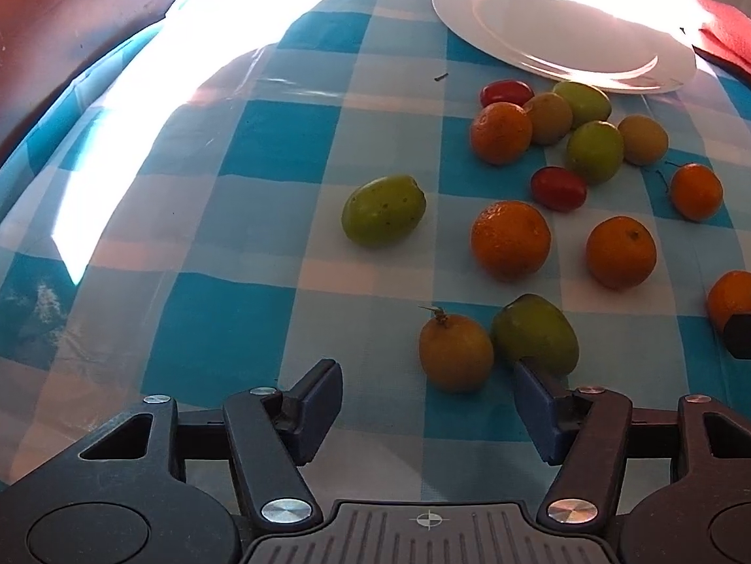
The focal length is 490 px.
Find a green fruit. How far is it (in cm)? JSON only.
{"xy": [384, 211], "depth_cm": 20.2}
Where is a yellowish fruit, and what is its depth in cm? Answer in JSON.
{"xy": [646, 142], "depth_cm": 24.7}
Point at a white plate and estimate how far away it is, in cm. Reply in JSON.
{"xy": [504, 10], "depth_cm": 34.6}
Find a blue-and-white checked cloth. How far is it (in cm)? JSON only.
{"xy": [177, 252], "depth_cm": 20.5}
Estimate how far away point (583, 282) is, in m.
0.213
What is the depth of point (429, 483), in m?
0.161
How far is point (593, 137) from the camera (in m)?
0.233
